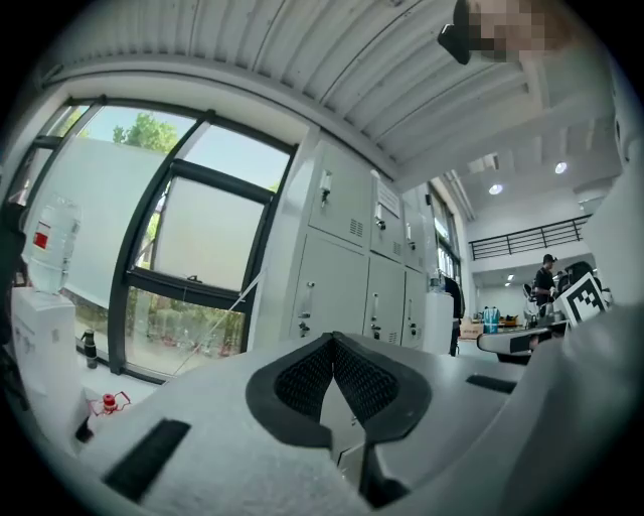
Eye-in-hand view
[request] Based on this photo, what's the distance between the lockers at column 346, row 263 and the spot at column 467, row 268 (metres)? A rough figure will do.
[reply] ~6.05 metres
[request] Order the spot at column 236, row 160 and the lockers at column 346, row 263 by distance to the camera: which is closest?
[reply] the lockers at column 346, row 263
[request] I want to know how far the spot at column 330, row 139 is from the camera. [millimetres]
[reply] ~1274 millimetres
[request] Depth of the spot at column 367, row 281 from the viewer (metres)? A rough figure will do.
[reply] ~0.59 metres
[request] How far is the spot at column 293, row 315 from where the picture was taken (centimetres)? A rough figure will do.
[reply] ~41 centimetres
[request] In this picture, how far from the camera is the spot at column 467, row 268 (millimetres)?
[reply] ~4149 millimetres
